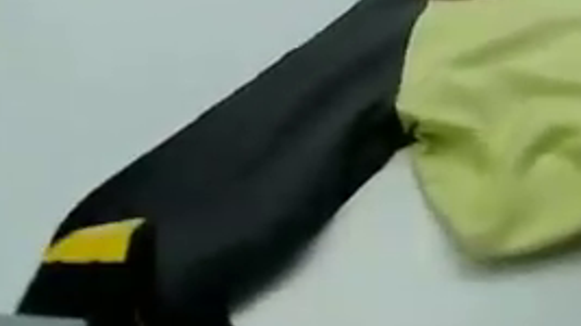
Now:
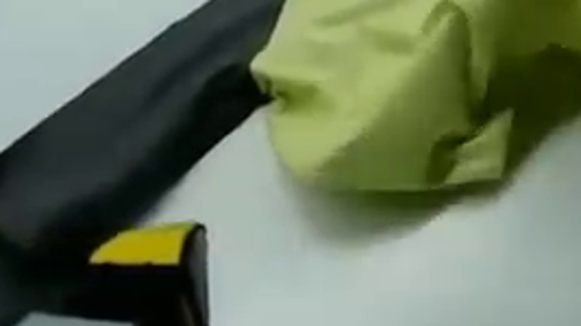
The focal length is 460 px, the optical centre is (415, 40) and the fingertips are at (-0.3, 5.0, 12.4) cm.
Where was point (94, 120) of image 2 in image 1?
[219, 153]
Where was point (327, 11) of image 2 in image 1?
[458, 50]
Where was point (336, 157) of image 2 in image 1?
[506, 211]
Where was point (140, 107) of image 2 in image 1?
[270, 143]
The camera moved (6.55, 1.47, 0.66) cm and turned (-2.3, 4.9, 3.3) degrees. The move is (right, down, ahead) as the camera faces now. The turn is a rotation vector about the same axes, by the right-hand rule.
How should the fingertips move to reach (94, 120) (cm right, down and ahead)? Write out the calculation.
Same point in image 1: (219, 153)
Lens distortion: too large to triangulate
Depth ≈ 22.9 cm
Right of the camera ≈ -19.8 cm
Down from the camera ≈ 4.9 cm
From the fingertips = (right, down, depth) - fingertips = (-19.8, 4.9, 22.9) - (-0.3, 5.0, 12.4) = (-19.5, -0.1, 10.5) cm
Between the fingers? no
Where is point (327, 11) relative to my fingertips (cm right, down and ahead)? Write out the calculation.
Same point in image 1: (458, 50)
Lens distortion: small
Without the rotation = (458, 50) rotated by (2.3, -4.9, -3.3) degrees = (419, 30)
Disparity in x = 419 - 327 = 92 px
Pixels from centre = 419 - 415 = 4 px
Depth = (focal length · move right - pixels from centre · move ahead) / disparity = (460 · 6.55 - 4 · 0.66) / 92 = (3013 - 2.64) / 92 = 3010.36 / 92 = 32.7 cm
Right of the camera = (x - centre x) · depth / focal length = (327 - 415) · 32.7 / 460 = -6.3 cm
Down from the camera = (y - centre y) · depth / focal length = (11 - 40) · 32.7 / 460 = -2.1 cm
From the fingertips = (right, down, depth) - fingertips = (-6.3, -2.1, 32.7) - (-0.3, 5.0, 12.4) = (-6.0, -7.1, 20.3) cm
Between the fingers? no
